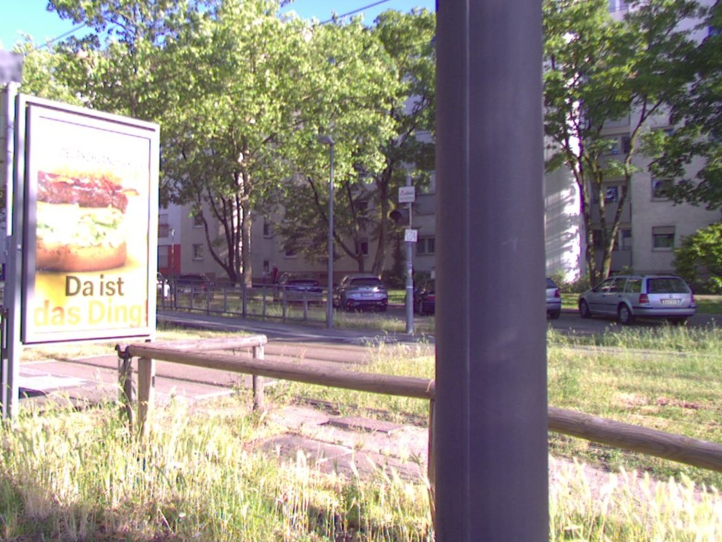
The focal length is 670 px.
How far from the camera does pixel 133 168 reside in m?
5.81

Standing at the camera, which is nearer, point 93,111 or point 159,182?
point 93,111

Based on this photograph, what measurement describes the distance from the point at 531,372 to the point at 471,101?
834 centimetres

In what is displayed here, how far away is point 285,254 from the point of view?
47.3 m

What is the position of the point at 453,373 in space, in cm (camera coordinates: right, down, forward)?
(114, 126, 895)

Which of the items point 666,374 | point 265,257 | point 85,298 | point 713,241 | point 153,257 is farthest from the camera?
point 265,257

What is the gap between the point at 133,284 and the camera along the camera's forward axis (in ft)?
19.1

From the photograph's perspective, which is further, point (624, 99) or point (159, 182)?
point (624, 99)

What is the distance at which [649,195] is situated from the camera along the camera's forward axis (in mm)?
41637

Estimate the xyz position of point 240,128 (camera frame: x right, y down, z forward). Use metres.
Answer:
(-4.79, -5.47, 26.07)

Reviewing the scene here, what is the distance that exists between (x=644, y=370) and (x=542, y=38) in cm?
917

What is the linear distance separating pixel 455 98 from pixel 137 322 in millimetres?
4498

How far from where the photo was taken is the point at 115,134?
18.6ft

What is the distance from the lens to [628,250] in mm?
42138

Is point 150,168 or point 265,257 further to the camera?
point 265,257

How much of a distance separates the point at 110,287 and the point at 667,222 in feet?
133

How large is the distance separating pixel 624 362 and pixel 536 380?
2.87 m

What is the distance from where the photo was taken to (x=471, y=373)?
891cm

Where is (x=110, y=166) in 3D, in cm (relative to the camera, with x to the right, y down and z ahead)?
(-218, -89, 561)

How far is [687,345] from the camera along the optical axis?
43.0ft

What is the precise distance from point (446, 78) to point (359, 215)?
44324mm

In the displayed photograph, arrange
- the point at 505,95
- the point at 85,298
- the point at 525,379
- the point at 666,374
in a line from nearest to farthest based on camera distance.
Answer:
the point at 505,95 < the point at 85,298 < the point at 525,379 < the point at 666,374

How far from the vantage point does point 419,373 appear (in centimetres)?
913
